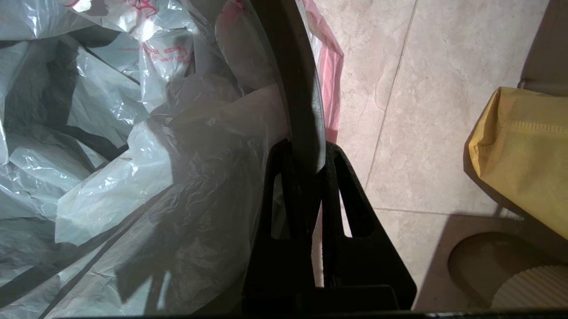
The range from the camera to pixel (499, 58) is 43.1 centimeters.
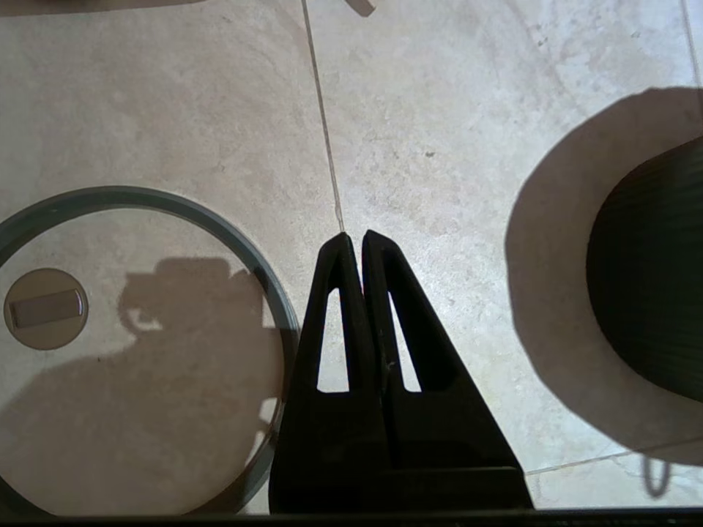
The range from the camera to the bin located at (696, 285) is 29.5 centimeters.
